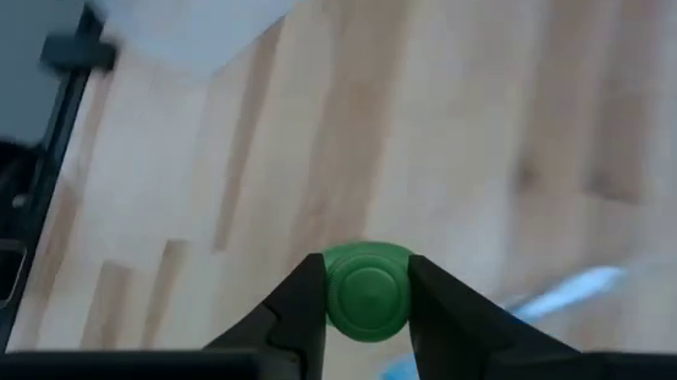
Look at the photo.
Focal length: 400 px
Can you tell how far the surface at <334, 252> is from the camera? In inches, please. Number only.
4.0

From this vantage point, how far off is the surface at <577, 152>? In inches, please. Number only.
10.2

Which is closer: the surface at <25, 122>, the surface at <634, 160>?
surface at <634, 160>

